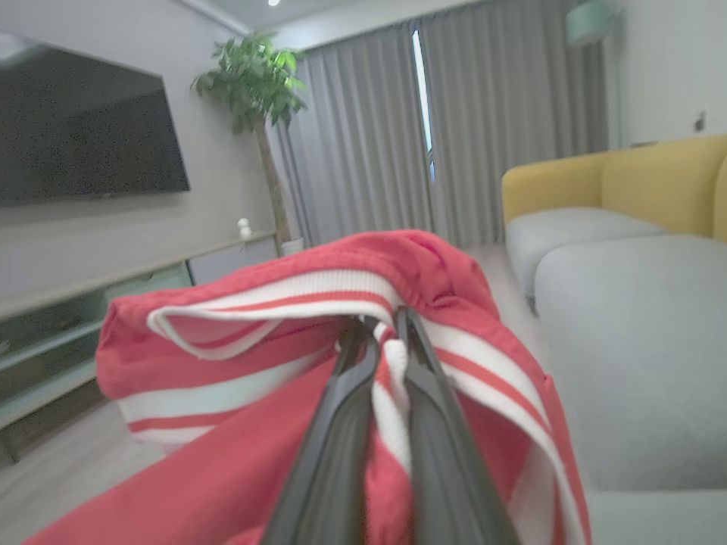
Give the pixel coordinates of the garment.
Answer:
(239, 424)

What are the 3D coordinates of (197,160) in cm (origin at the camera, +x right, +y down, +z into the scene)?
(-115.8, -78.5, 267.5)

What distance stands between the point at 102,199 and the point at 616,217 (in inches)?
103.10

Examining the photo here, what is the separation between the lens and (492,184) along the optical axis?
10.790 feet

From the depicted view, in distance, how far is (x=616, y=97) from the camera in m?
2.68

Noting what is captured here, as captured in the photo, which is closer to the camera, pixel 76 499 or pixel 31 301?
pixel 76 499

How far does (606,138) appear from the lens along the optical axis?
295.6 centimetres

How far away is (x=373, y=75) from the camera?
3370 mm

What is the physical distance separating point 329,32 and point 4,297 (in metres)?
3.08

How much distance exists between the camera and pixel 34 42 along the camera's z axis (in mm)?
1676

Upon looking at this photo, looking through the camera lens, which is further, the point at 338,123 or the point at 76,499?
the point at 338,123

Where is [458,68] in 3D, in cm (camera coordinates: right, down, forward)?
(81.1, -173.9, 316.4)

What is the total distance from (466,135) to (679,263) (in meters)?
2.65

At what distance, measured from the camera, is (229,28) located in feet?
10.31

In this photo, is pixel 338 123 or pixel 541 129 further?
pixel 338 123

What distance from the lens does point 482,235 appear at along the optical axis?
11.175 ft

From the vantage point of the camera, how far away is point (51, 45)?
1744mm

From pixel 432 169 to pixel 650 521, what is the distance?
3.36 meters
